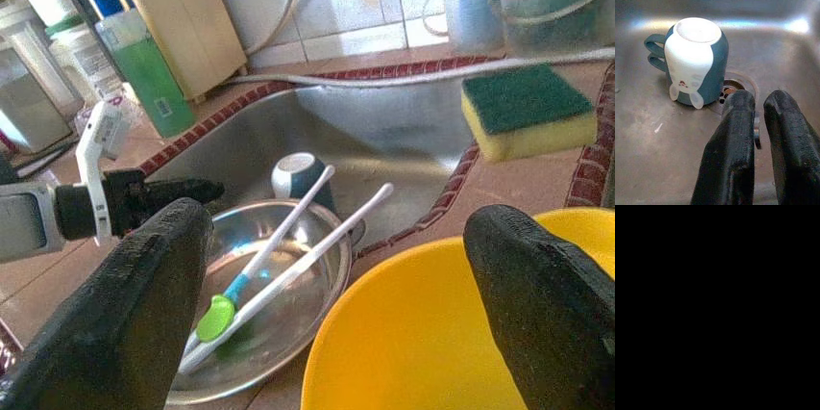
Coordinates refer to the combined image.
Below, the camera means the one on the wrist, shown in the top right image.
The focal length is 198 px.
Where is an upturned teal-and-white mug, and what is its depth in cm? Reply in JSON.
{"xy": [696, 61], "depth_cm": 21.7}
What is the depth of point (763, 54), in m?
0.35
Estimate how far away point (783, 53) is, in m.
0.36
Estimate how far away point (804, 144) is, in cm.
6.2
